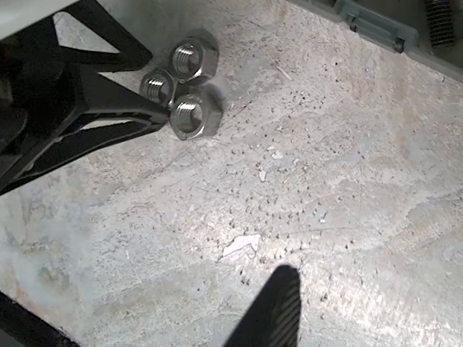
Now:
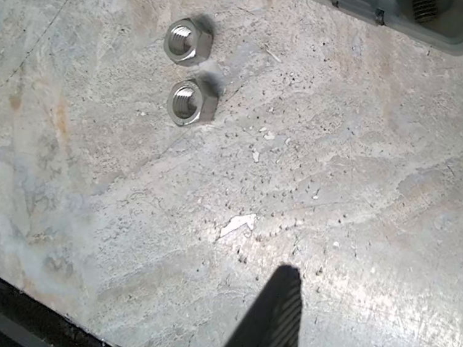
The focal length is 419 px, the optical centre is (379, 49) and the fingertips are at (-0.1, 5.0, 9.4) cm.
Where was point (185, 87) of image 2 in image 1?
[189, 100]
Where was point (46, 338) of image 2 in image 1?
out of view
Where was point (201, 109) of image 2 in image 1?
[206, 123]
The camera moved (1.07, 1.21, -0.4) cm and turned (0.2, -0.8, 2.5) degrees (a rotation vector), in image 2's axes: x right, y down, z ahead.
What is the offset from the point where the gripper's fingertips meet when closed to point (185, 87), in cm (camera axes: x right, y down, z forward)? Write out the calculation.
Same point in image 1: (189, 100)
Lens distortion: small
Corrected for the turn = (189, 100) rotated by (-0.2, 0.8, -2.5) degrees = (198, 109)
Shift in y = 109 - 87 = 22 px
Pixels from centre = 109 - 49 = 60 px
Depth = (focal length * move down - pixels from centre * move ahead) / shift = (419 * 1.21 - 60 * (-0.4)) / 22 = (506.99 - (-24)) / 22 = 530.99 / 22 = 24.1 cm
Right of the camera = (x - centre x) * depth / focal length = (185 - 379) * 24.1 / 419 = -11.2 cm
Down from the camera = (y - centre y) * depth / focal length = (87 - 49) * 24.1 / 419 = 2.2 cm
Offset = (right, down, depth) - fingertips = (-11.2, 2.2, 24.1) - (-0.1, 5.0, 9.4) = (-11.1, -2.8, 14.7) cm
If I closed now, would that point be between the fingertips? no
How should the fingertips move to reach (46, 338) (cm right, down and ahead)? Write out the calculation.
Same point in image 1: out of view, so can't triangulate
Depth ~ 24.4 cm
Right of the camera ~ -19.6 cm
Down from the camera ~ 15.9 cm
Offset = (right, down, depth) - fingertips = (-19.6, 15.9, 24.4) - (-0.1, 5.0, 9.4) = (-19.5, 10.9, 15.0) cm
If I closed now, would that point be between the fingertips? no
